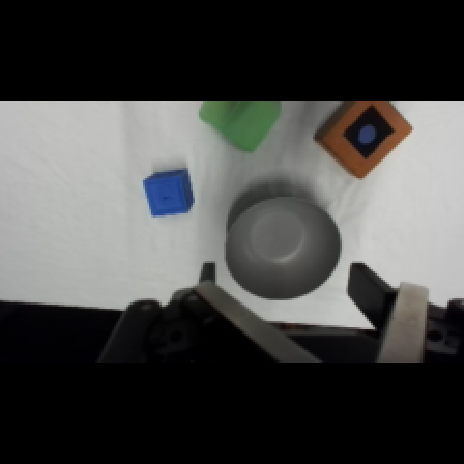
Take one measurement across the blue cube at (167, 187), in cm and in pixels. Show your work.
True span ≈ 6.0 cm
Edges: (165, 173), (172, 214)
Span in the image = √((172 - 165)² + (214 - 173)²) = 42 px
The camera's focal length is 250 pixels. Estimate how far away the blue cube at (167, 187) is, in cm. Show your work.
Distance = focal length · true span / span in the image = 250 · 6.0 / 42 = 35.7 cm
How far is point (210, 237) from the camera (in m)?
0.444
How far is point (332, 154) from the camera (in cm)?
36.8
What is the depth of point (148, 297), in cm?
49.3
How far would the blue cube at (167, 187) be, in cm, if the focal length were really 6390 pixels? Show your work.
Distance = focal length · true span / span in the image = 6390 · 6.0 / 42 = 912.9 cm
